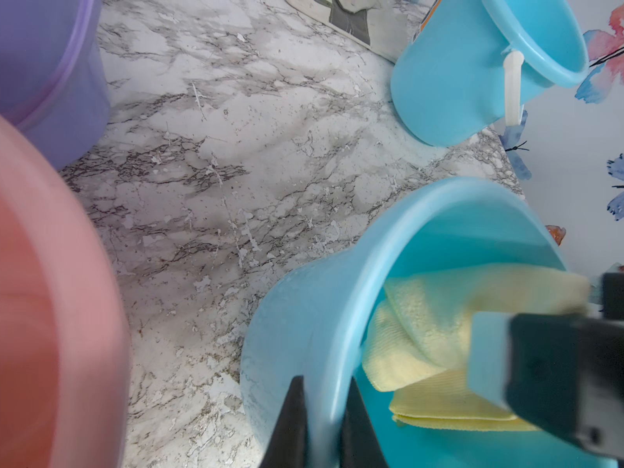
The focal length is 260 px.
> Which is farther away in this picture, the spot at (310, 438) or the pale yellow cloth seen at (425, 324)?
the pale yellow cloth seen at (425, 324)
> Which of these two is further from the camera: the spot at (83, 386), the spot at (134, 105)?
the spot at (134, 105)
> Find the depth of the spot at (502, 77).
30.4 cm
> Identify whichever of the spot at (90, 341) and the spot at (546, 41) lies farther from the camera.
the spot at (546, 41)
> Range to the spot at (13, 399)?
18.4 cm
